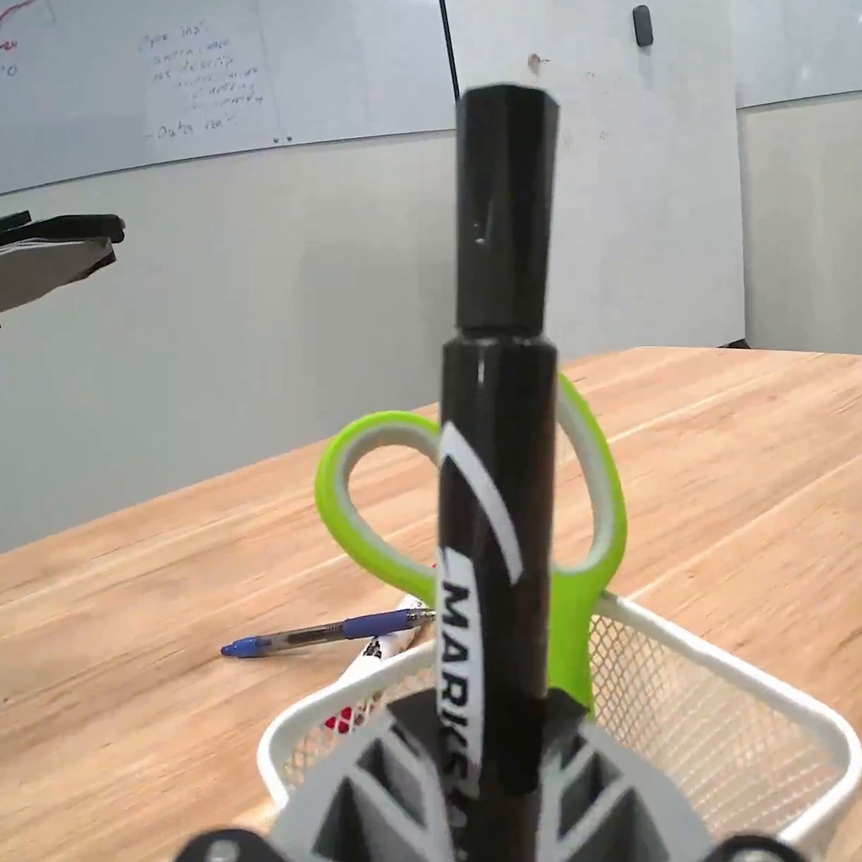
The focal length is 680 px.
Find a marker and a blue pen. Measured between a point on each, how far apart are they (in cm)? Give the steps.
Marker: pixel (500, 387), depth ≈ 9.8 cm
Blue pen: pixel (399, 620), depth ≈ 35.3 cm
Offset across the image ≈ 8.3 cm
Depth offset = 35.3 - 9.8 = 25.5 cm
Total distance = sqrt(offset across the image^2 + depth offset^2) = sqrt(8.3^2 + 25.5^2) = 26.8 cm
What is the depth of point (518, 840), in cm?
11.4
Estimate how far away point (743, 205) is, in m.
2.639
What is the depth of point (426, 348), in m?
2.232
